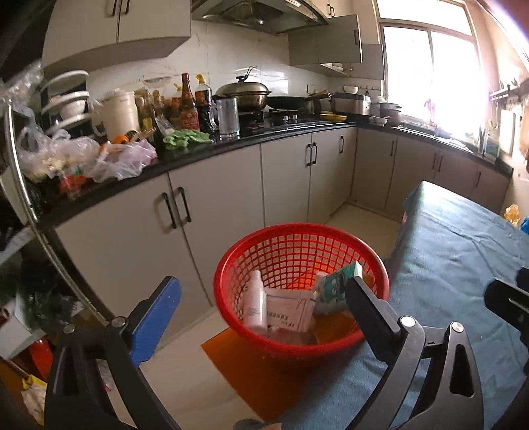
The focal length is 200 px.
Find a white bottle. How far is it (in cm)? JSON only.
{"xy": [255, 303], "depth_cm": 24.5}
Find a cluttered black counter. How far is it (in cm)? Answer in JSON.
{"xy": [198, 154], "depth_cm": 60.2}
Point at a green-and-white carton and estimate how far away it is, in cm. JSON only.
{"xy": [336, 288], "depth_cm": 22.0}
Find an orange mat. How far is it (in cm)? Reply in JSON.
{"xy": [264, 370], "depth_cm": 26.9}
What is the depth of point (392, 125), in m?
1.416
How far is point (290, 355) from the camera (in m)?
0.145
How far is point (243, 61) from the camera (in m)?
1.082
